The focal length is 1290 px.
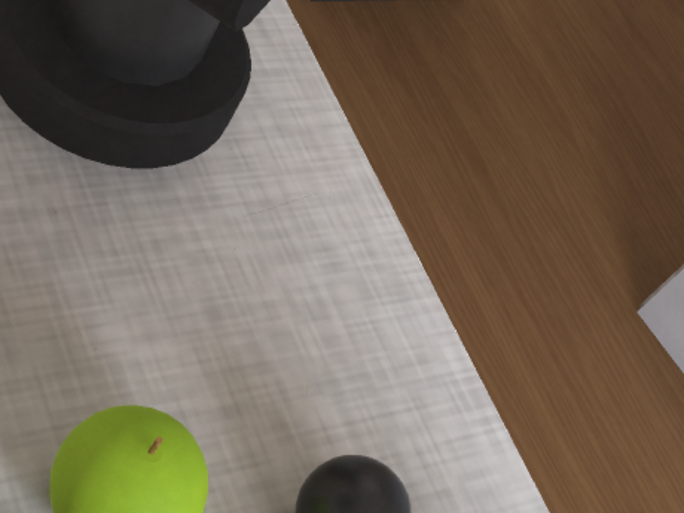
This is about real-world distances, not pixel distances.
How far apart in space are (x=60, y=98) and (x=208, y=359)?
143 millimetres

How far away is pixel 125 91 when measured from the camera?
629mm

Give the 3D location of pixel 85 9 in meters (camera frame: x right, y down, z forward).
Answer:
(-0.122, -0.118, 0.609)

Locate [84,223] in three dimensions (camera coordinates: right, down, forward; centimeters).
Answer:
(-12.4, -1.6, 61.7)

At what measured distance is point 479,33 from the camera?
6.319 feet

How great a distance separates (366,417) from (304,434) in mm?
36

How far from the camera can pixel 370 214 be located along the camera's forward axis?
700 mm

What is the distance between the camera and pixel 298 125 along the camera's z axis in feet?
2.350

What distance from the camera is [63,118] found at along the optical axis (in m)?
0.617

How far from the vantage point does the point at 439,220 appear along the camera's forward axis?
1.659 metres

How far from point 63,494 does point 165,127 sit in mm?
205

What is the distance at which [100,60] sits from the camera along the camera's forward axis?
2.046ft

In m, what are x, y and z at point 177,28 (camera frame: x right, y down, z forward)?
(-0.078, -0.108, 0.609)

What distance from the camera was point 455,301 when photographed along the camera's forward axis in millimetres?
1590

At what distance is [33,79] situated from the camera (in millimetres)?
612
